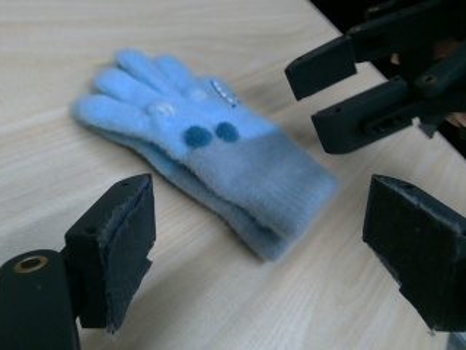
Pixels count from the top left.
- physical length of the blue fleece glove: 12.6 centimeters.
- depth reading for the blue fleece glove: 15.2 centimeters.
